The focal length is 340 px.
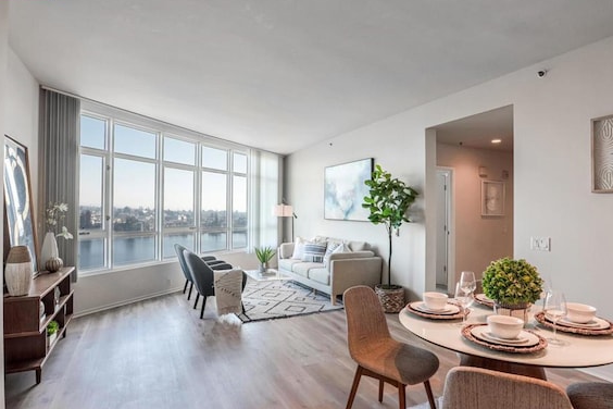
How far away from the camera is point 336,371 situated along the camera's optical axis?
290 cm

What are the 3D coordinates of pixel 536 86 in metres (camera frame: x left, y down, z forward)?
(-2.19, -1.12, 3.22)

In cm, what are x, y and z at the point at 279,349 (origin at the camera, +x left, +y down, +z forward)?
(26, 144, 336)

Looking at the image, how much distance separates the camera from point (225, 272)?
4.27 meters

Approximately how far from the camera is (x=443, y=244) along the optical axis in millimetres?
5756

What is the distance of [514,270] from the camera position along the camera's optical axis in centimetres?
169

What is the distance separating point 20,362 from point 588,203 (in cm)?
485

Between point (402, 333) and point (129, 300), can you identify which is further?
point (129, 300)

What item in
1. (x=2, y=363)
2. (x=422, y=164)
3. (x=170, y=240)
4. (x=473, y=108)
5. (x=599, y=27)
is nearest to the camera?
(x=2, y=363)

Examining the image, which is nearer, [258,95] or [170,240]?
[258,95]

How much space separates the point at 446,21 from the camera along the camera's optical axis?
258 cm

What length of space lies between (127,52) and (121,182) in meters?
2.53

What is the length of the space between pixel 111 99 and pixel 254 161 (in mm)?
3434

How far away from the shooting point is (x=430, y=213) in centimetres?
446

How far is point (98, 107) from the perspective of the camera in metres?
4.89

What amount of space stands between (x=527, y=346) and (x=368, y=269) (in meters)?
3.66

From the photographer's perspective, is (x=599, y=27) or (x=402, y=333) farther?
(x=402, y=333)

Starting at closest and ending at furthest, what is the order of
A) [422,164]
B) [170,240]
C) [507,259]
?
1. [507,259]
2. [422,164]
3. [170,240]

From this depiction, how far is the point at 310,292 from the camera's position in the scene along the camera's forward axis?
5.76m

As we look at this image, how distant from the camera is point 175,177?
6086 mm

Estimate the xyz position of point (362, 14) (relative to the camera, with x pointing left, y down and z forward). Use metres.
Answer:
(-0.42, -1.41, 2.53)

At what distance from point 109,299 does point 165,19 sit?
396 centimetres

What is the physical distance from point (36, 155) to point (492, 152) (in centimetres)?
688
